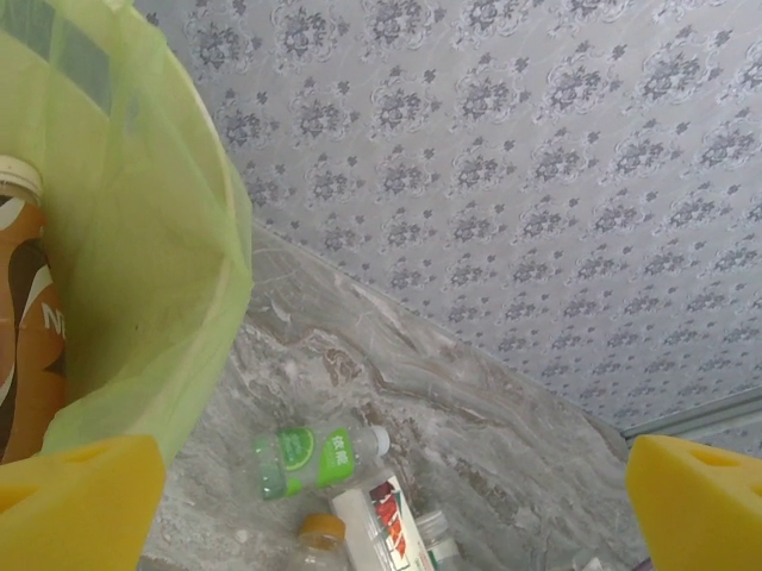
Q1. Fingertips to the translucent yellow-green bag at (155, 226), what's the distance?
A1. 0.152 m

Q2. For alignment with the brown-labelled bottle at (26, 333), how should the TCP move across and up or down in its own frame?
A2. left 0.159 m, then down 0.033 m

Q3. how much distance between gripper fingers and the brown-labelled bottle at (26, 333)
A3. 0.191 m

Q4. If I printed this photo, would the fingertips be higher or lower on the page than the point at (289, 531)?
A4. higher

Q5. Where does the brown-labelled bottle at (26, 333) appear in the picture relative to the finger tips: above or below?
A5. above

